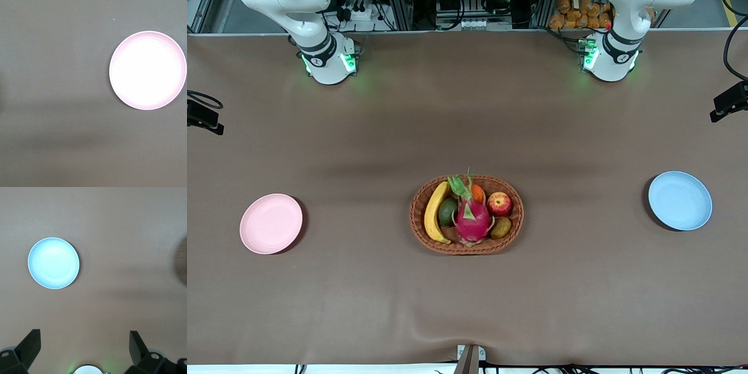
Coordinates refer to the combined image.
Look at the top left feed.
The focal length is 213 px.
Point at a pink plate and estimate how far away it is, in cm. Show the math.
Location: (148, 70)
Edge pixels: (147, 31), (147, 110)
Size in the image = 110 − 31 = 79 px
Actual size ≈ 20.0 cm
Distance = focal length × actual size / size in the image = 213 × 20.0 / 79 = 53.9 cm
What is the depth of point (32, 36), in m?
0.550
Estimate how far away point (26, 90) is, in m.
0.583
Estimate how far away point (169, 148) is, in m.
0.608
